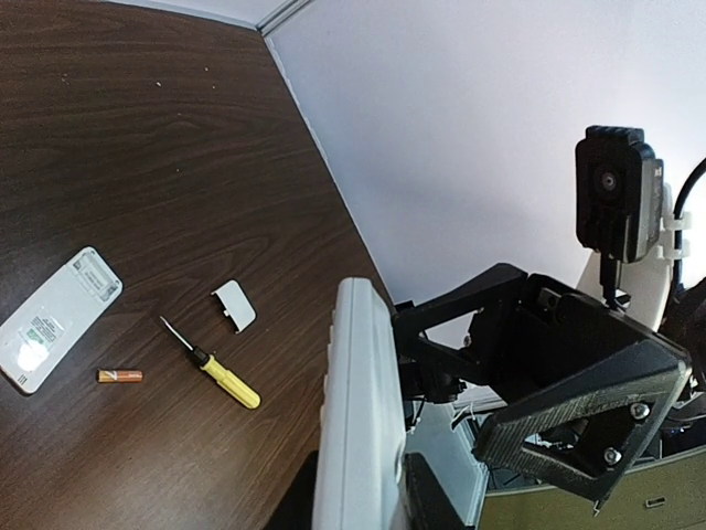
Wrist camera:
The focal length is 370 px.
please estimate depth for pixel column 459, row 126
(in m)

I'd say 0.636 m.

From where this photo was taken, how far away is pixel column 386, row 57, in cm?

That's 63.7 cm.

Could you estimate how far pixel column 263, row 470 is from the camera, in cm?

The camera is 37.3 cm from pixel column 263, row 470.

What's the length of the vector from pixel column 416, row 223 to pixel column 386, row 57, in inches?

My estimate is 13.3 in.

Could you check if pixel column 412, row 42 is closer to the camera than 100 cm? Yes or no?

Yes.

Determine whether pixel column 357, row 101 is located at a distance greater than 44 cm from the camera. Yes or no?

Yes.

